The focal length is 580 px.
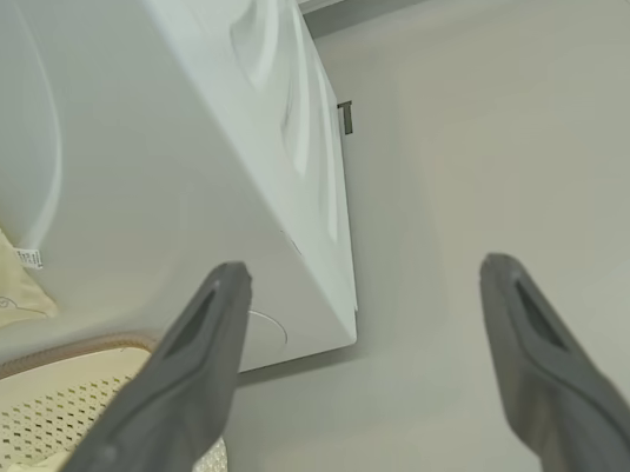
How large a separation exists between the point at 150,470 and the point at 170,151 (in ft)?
1.04

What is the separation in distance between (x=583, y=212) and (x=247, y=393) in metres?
0.38

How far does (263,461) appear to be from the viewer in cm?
54.0

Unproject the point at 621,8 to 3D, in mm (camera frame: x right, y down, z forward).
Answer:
(422, -314, 757)

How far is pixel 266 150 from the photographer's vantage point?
42.1 cm

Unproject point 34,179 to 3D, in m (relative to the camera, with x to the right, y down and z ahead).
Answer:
(-0.188, -0.039, 0.409)

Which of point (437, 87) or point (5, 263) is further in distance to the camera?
point (437, 87)

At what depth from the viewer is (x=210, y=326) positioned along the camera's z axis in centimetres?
9.4

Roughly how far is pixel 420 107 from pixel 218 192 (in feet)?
1.50

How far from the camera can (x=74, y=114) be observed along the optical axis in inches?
13.83

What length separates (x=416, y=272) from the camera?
60.7 cm

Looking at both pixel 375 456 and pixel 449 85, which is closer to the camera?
pixel 375 456

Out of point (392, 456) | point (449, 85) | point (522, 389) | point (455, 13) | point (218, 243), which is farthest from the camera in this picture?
point (455, 13)

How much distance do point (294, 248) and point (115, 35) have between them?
0.649ft

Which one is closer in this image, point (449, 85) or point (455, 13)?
point (449, 85)

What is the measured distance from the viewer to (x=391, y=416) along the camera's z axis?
1.699 ft

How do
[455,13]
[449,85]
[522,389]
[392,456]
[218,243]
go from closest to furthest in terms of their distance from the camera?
[522,389] < [218,243] < [392,456] < [449,85] < [455,13]

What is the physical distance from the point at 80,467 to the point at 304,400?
0.51 m

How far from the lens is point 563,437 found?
2.98 inches

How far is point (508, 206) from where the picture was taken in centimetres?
61.6

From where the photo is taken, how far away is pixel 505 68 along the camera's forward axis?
2.518ft

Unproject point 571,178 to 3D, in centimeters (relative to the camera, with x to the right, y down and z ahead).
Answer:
(27.7, -6.2, 61.0)
